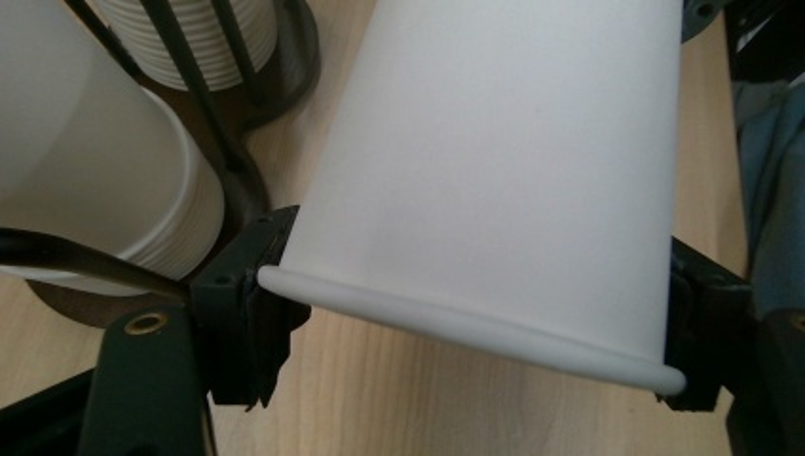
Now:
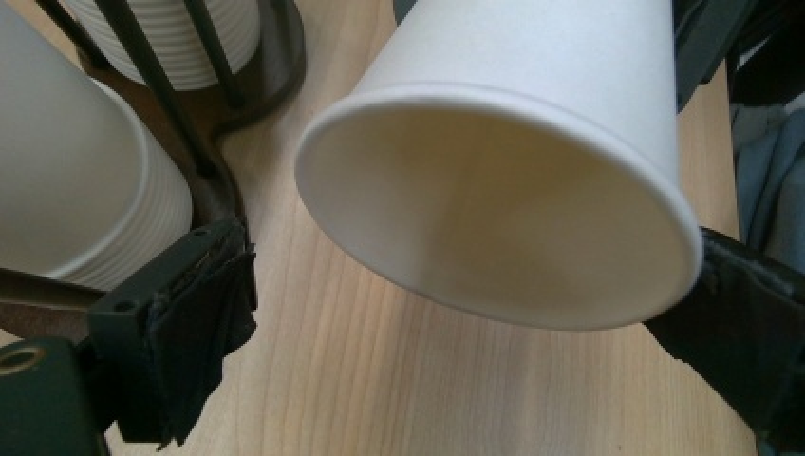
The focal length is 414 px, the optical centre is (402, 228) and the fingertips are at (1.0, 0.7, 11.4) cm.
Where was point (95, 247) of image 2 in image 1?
[150, 235]
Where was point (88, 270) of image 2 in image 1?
[143, 255]
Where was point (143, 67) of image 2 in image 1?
[184, 71]
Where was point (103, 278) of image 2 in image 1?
[157, 262]
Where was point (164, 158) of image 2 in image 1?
[200, 155]
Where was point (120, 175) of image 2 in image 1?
[169, 170]
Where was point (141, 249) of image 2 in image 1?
[187, 237]
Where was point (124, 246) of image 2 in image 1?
[172, 234]
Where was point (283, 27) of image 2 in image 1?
[298, 27]
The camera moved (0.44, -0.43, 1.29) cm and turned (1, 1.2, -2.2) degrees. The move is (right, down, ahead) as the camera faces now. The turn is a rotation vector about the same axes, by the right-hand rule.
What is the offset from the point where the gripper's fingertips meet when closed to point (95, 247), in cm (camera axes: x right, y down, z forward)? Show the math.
In image 1: (150, 235)
Lens distortion: small
Without the rotation = (150, 235) rotated by (-1, -1.2, 2.2) degrees = (138, 232)
Disparity in x = 138 - 95 = 43 px
Pixels from centre = 138 - 402 = -264 px
Depth = (focal length · move right - pixels from centre · move ahead) / disparity = (414 · 0.44 - (-264) · 1.29) / 43 = (182.16 - (-340.56)) / 43 = 522.72 / 43 = 12.2 cm
Right of the camera ≈ -9.2 cm
Down from the camera ≈ 0.6 cm
From the fingertips = (right, down, depth) - fingertips = (-9.2, 0.6, 12.2) - (1.0, 0.7, 11.4) = (-10.2, -0.1, 0.8) cm
If I closed now, would that point be between the fingertips? no
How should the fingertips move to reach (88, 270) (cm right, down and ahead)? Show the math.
In image 1: (143, 255)
Lens distortion: small
Without the rotation = (143, 255) rotated by (-1, -1.2, 2.2) degrees = (129, 252)
Disparity in x = 129 - 88 = 41 px
Pixels from centre = 129 - 402 = -273 px
Depth = (focal length · move right - pixels from centre · move ahead) / disparity = (414 · 0.44 - (-273) · 1.29) / 41 = (182.16 - (-352.17)) / 41 = 534.33 / 41 = 13.0 cm
Right of the camera = (x - centre x) · depth / focal length = (88 - 402) · 13.0 / 414 = -9.9 cm
Down from the camera = (y - centre y) · depth / focal length = (270 - 228) · 13.0 / 414 = 1.3 cm
From the fingertips = (right, down, depth) - fingertips = (-9.9, 1.3, 13.0) - (1.0, 0.7, 11.4) = (-10.9, 0.6, 1.6) cm
If I closed now, would that point be between the fingertips? no
